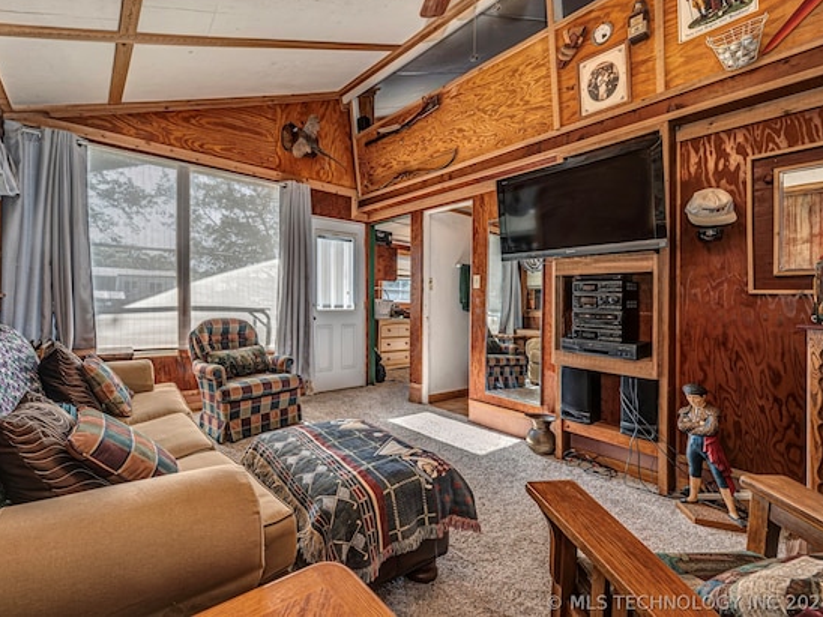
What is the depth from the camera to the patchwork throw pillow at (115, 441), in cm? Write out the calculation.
Edge pixels: (76, 413), (176, 472)
Physical size across the view ~ 31.4 cm
Apparent size = sqrt((176 - 76)**2 + (472 - 413)**2) = 116 px
Focal length ~ 410 px
Distance from the camera = focal length * physical size / apparent size = 410 * 31.4 / 116 = 111.0 cm
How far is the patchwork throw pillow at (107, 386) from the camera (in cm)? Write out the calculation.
Edge pixels: (85, 357), (129, 416)
Physical size across the view ~ 37.9 cm
Apparent size = sqrt((129 - 85)**2 + (416 - 357)**2) = 74 px
Distance from the camera = focal length * physical size / apparent size = 410 * 37.9 / 74 = 210.0 cm
